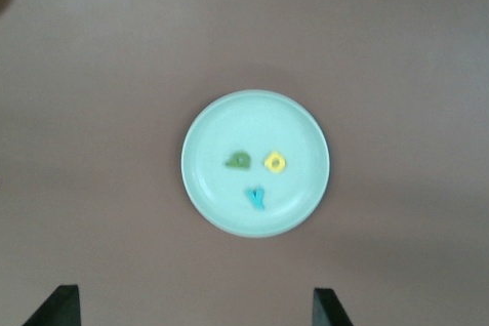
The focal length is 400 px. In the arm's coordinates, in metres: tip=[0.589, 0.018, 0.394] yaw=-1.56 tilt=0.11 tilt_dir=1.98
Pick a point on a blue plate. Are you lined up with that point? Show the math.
Blue plate: pixel (256, 161)
Going straight down, the gripper lands at: (245, 150)
Error right in the picture ≈ 0.016 m
Error up in the picture ≈ -0.016 m
Picture right, in the arm's axes = (cos(yaw), sin(yaw)) = (cos(-1.56), sin(-1.56)) = (0.011, -1.000)
Picture up, in the arm's axes = (-sin(yaw), cos(yaw)) = (1.000, 0.011)
Move = error right × picture right + error up × picture up = 0.016 × (0.011, -1.000) + (-0.016) × (1.000, 0.011) = (-0.016, -0.016) m
Target = tip + move = (0.589, 0.018) + (-0.016, -0.016) = (0.573, 0.002) m
Distance to move = √((-0.016)² + (-0.016)²) = 0.023 m
Lined up (within 0.02 m)? 0.023 ≥ 0.02, so no
